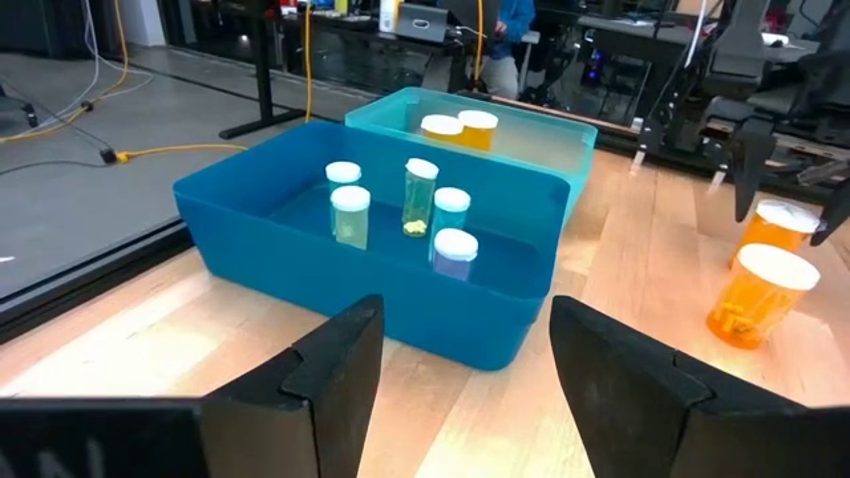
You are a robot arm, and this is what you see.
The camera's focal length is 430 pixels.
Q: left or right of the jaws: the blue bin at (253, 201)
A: left
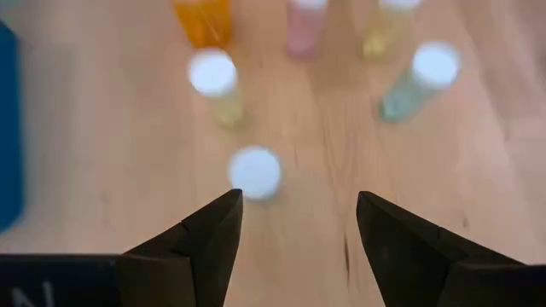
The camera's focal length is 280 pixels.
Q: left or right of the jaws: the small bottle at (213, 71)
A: left
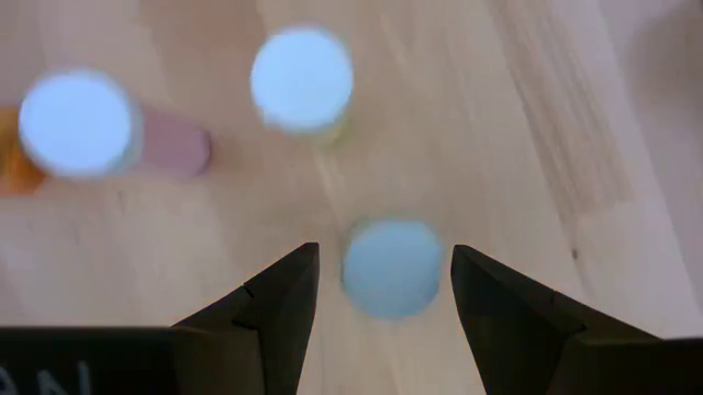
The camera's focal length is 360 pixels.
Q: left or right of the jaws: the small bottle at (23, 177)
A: left
